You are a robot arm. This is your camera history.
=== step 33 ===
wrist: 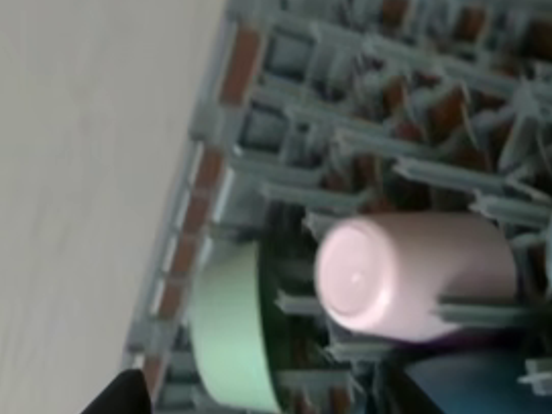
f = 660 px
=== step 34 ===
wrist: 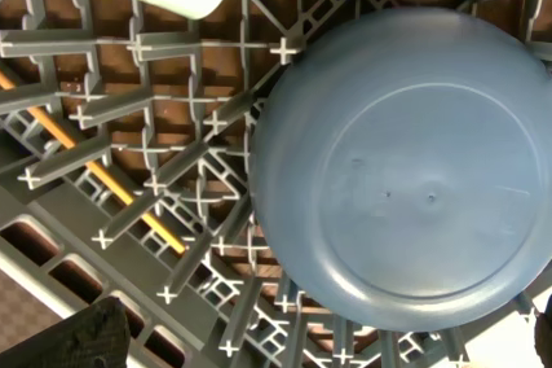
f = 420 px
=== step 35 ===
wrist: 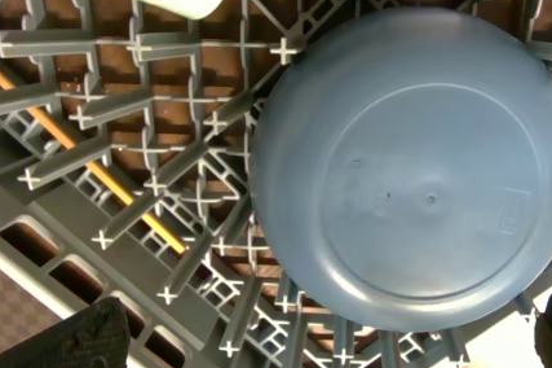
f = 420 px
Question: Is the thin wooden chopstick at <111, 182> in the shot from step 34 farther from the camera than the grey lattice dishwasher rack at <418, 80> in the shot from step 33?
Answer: nope

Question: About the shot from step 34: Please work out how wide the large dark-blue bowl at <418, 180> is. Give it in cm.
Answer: about 17.8 centimetres

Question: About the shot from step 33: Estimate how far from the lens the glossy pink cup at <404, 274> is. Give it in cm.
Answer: about 31.2 centimetres

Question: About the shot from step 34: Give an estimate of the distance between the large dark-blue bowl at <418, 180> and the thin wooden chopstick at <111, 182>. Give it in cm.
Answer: about 23.4 centimetres

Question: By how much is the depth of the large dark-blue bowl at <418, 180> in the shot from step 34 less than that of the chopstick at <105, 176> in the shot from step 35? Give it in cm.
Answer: 10.0 centimetres

